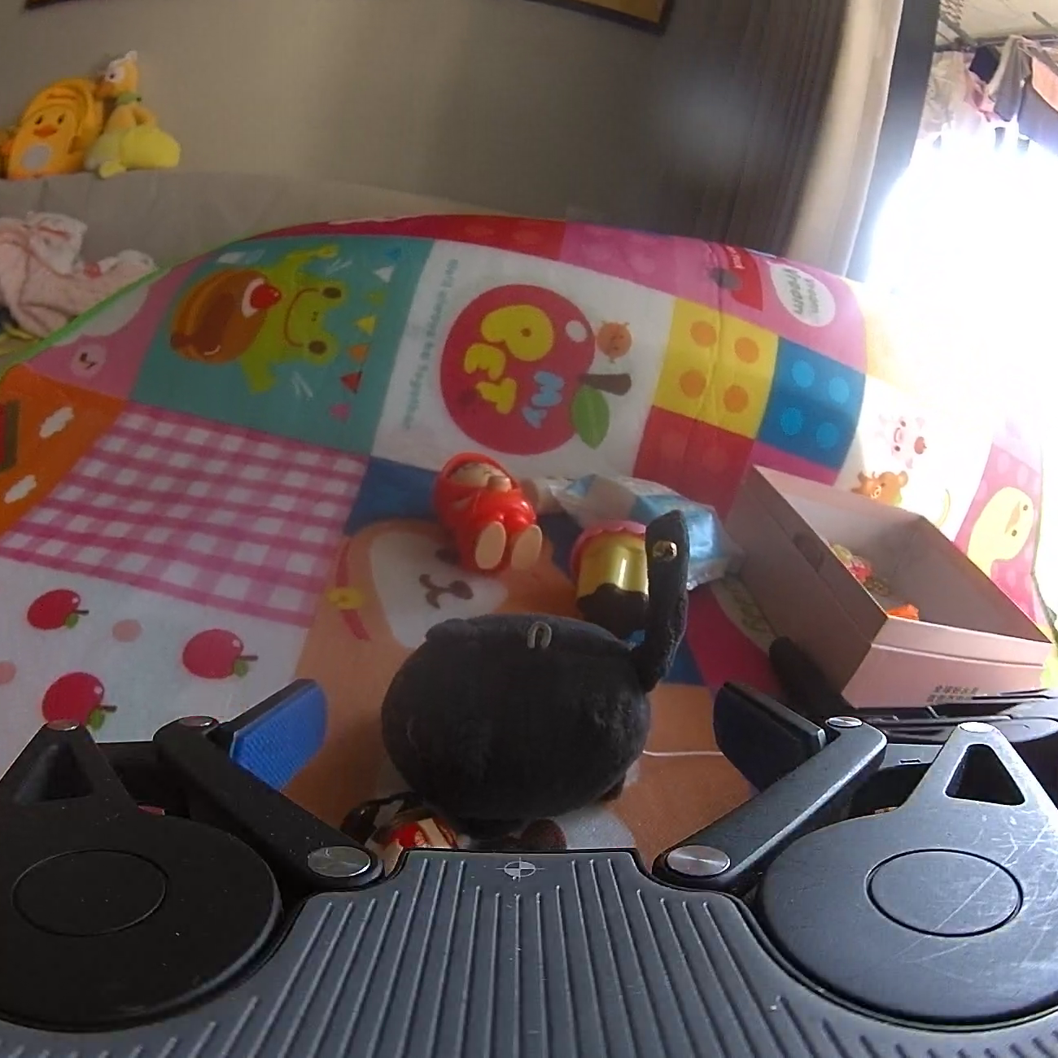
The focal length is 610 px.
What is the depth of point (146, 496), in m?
0.324
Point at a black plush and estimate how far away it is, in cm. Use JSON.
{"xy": [516, 725], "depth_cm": 17.2}
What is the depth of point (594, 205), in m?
1.146
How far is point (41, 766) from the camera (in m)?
0.067
